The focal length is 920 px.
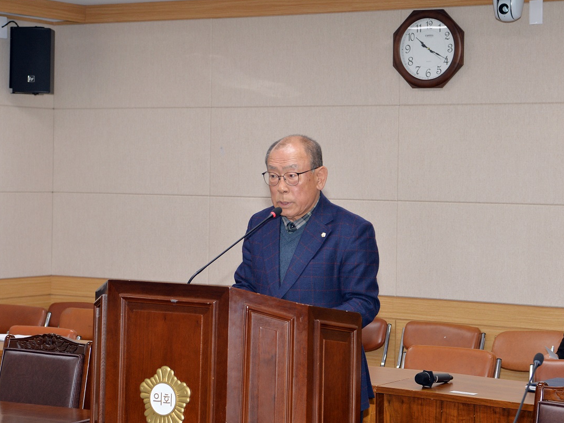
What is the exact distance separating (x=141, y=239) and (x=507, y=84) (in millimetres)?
3080

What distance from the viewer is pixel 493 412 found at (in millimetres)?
4145

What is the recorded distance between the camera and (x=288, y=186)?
3236 millimetres

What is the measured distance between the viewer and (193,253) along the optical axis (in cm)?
708

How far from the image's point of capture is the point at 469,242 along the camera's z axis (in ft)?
20.2

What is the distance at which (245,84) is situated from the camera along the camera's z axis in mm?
6869

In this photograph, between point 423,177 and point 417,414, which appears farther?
point 423,177

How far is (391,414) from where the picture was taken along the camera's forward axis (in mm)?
4411

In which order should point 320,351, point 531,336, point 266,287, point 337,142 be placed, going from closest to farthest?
point 320,351 → point 266,287 → point 531,336 → point 337,142

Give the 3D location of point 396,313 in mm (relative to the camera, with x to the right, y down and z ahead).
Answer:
(790, 704, 6354)

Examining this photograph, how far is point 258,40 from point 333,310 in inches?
180

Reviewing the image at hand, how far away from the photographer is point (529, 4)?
5.90 m

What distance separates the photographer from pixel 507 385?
447cm

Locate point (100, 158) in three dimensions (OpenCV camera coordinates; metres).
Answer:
(-1.46, -0.43, 7.48)

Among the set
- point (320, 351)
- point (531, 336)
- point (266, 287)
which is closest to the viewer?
point (320, 351)

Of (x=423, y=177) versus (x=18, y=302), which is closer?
(x=423, y=177)

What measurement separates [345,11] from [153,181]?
2033mm

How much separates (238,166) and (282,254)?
12.0 feet

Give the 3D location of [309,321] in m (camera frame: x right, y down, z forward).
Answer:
(0.07, 0.29, 2.40)

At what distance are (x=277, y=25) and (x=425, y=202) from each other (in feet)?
5.61

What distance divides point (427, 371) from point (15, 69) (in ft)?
14.3

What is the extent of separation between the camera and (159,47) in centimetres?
717

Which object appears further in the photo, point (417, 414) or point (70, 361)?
point (417, 414)
